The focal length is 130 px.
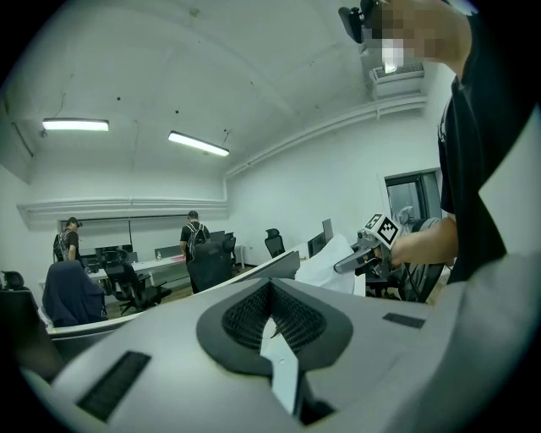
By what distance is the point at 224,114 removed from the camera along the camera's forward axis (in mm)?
2022

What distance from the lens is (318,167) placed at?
7.943 feet

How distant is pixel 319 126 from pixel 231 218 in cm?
350.9

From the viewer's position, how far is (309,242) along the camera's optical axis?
1.55m

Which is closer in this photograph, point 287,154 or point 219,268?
point 219,268

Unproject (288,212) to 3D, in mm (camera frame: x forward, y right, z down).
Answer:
(2882, 419, -89)

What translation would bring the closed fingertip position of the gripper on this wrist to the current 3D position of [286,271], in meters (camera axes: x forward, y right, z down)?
(0.876, 0.121, 0.397)

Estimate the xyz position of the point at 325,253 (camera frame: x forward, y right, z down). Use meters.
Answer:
(0.353, 0.165, 0.109)

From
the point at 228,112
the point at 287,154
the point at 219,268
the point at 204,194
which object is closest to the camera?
the point at 219,268

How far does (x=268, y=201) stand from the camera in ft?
10.55

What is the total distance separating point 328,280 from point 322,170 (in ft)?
8.24

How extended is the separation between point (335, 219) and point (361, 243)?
86.28 inches

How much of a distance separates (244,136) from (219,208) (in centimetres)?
230.2

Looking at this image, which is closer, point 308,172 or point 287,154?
point 308,172

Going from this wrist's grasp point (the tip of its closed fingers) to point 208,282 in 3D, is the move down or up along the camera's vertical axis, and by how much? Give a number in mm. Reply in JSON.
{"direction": "down", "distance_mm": 653}

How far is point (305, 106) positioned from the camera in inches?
81.71

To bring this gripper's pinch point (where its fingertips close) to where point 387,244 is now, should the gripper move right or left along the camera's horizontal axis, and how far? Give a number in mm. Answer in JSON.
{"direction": "right", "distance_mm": 273}

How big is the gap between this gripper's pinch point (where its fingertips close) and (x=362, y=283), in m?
1.05

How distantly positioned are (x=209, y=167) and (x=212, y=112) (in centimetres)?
211.3

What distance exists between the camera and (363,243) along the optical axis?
0.986ft

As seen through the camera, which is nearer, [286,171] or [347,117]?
[347,117]

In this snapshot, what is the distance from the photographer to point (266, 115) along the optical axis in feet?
7.32

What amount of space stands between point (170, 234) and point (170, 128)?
2.53m

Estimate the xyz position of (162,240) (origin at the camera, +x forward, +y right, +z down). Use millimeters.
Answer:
(2644, -2713, 608)

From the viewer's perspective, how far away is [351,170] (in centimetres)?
204.5

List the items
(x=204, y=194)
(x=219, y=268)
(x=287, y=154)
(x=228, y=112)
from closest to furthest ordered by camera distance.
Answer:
(x=219, y=268)
(x=228, y=112)
(x=287, y=154)
(x=204, y=194)

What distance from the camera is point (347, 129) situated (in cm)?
199.9
